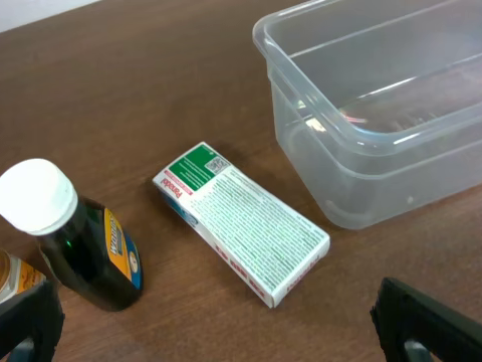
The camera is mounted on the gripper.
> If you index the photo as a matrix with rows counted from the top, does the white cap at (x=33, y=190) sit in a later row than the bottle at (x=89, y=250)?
No.
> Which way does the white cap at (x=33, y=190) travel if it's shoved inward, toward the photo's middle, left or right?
Right.
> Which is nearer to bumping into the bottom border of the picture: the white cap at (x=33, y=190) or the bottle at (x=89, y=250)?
The bottle.
